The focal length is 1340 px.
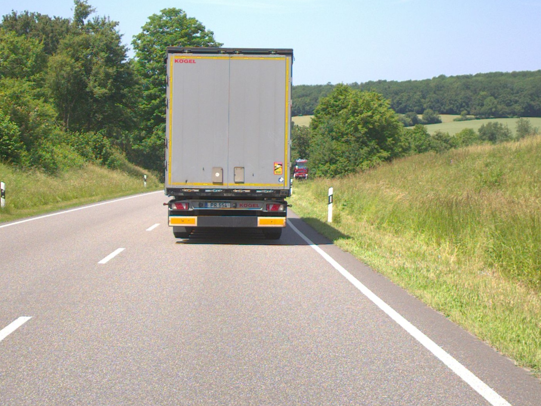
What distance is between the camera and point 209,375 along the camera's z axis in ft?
32.6

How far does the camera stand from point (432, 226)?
29.1m

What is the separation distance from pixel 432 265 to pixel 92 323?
9.49 metres

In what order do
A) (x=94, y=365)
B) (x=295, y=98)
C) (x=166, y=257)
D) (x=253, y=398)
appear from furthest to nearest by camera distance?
(x=295, y=98), (x=166, y=257), (x=94, y=365), (x=253, y=398)

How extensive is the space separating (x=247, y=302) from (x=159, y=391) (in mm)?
6300

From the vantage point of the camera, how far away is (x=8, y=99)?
3120 inches

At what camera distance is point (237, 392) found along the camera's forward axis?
923cm

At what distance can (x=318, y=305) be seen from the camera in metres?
15.2

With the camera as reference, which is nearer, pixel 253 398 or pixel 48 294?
pixel 253 398

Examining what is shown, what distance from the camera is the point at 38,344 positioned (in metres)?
11.4

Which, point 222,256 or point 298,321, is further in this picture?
point 222,256

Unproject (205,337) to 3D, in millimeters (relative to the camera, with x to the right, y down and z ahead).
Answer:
(-592, 1207, 12119)

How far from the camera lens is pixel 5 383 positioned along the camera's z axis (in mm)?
9333

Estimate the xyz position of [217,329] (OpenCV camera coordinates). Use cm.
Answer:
(-51, 120, 1287)

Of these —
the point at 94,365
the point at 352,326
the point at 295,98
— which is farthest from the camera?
the point at 295,98

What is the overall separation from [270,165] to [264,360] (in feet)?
50.5

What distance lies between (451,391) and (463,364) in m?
1.31

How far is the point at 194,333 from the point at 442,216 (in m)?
16.0

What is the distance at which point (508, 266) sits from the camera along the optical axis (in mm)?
20241

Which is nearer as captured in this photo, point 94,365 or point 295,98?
point 94,365

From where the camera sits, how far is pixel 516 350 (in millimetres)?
11082

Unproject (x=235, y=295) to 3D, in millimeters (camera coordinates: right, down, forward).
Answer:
(-423, 1114, 16350)

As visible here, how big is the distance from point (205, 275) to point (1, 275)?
287 centimetres
